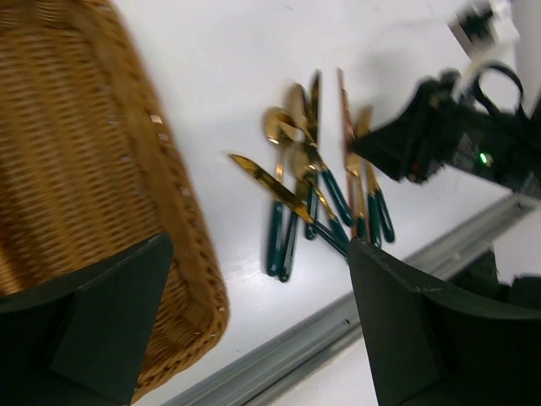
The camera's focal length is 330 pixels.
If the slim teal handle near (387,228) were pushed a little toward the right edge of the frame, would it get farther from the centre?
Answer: yes
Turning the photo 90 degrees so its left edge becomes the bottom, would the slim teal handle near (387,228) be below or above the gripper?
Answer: above
